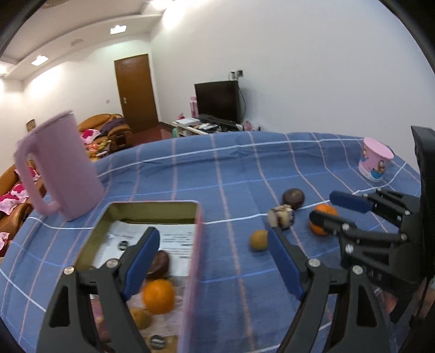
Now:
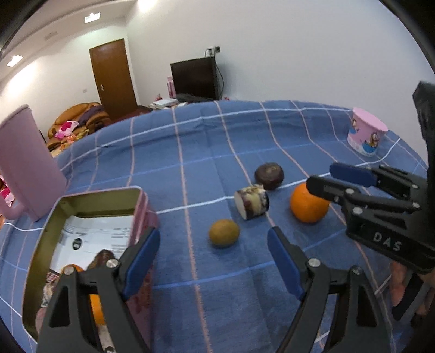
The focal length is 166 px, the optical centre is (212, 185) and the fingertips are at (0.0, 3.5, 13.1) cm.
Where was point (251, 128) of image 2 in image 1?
[278, 157]
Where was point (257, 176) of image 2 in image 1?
[284, 198]
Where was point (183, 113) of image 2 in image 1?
[220, 141]
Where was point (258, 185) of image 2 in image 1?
[287, 205]
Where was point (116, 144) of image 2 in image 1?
[159, 161]
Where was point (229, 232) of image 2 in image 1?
[265, 240]
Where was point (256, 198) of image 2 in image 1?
[285, 215]
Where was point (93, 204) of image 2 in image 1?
[141, 212]
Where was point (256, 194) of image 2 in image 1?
[285, 212]
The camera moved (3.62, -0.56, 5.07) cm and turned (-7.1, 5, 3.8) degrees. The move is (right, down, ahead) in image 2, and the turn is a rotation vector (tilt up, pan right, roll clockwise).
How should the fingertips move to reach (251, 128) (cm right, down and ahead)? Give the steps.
Same point in image 1: (278, 157)
Lens distortion: too large to triangulate
Depth by eye ≈ 29.7 cm
Right of the camera ≈ 7.4 cm
Down from the camera ≈ -10.8 cm
Offset = (right, down, depth) - fingertips = (7.4, -10.8, 29.7) - (0.0, 3.5, 13.1) = (7.4, -14.3, 16.6) cm
If I closed now, would that point be between the fingertips? no
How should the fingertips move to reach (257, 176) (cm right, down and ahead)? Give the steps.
Same point in image 1: (284, 198)
Lens distortion: too large to triangulate
Depth by eye ≈ 20.8 cm
Right of the camera ≈ 5.8 cm
Down from the camera ≈ -1.2 cm
Offset = (right, down, depth) - fingertips = (5.8, -1.2, 20.8) - (0.0, 3.5, 13.1) = (5.8, -4.7, 7.7) cm
If I closed now, would that point be between the fingertips? no
